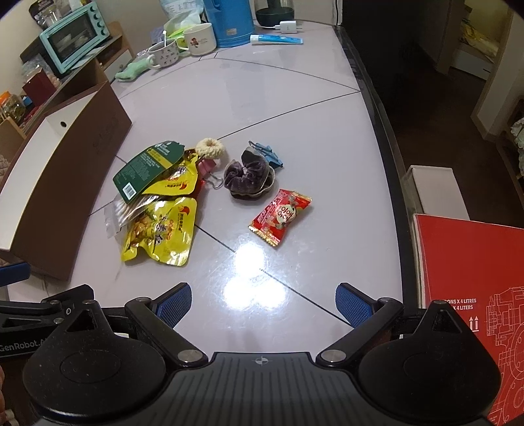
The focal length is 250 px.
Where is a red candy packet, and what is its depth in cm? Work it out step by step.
Pixel: (270, 223)
Edges: (261, 237), (296, 192)
Apparent size = √((296 - 261)² + (237 - 192)²) = 57 px
True size ≈ 6.7 cm
Depth = focal length × true size / apparent size = 250 × 6.7 / 57 = 29.4 cm
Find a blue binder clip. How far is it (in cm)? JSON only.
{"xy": [273, 160], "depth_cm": 31.1}
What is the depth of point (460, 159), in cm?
116.3
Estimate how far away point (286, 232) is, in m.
0.280
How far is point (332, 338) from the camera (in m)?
0.220
